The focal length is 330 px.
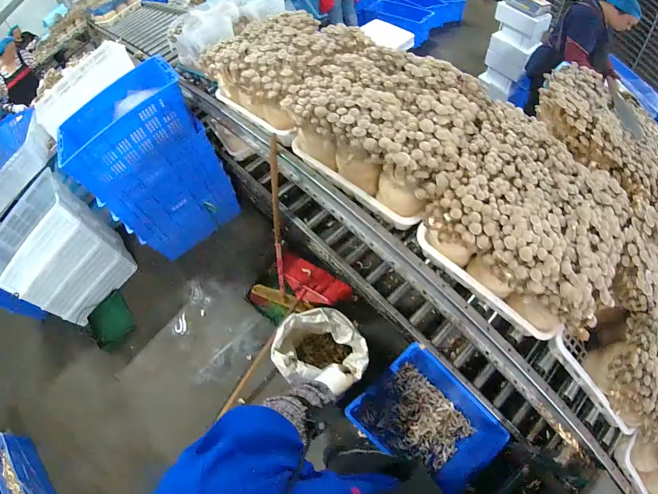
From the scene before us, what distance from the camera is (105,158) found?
104.8cm

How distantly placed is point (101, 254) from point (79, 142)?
2.356 ft

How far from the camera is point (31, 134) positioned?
3.573ft

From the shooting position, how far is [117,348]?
1.49m

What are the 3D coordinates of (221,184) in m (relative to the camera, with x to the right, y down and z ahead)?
(-0.521, -0.312, 1.517)

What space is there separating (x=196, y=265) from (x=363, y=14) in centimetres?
232.3

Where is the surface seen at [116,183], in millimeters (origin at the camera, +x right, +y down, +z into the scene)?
(-899, -288, 1167)

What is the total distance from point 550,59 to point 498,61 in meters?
0.86

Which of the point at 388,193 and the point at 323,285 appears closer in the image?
the point at 388,193

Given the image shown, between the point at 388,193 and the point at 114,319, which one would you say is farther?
the point at 114,319

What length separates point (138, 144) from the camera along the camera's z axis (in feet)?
3.65

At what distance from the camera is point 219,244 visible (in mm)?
1684

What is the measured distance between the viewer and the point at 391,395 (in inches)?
51.14

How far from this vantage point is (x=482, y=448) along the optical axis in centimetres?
106.1

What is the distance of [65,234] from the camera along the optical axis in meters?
1.19

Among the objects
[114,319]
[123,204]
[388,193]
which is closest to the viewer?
[388,193]

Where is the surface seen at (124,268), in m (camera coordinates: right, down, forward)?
(-1.197, 0.108, 1.654)

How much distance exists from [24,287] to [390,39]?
7.577 ft

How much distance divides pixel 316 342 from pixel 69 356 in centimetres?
153.0

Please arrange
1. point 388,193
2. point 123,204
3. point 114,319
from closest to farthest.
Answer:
point 388,193 → point 123,204 → point 114,319

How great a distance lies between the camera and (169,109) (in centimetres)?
109.6

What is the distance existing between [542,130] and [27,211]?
91.36 inches
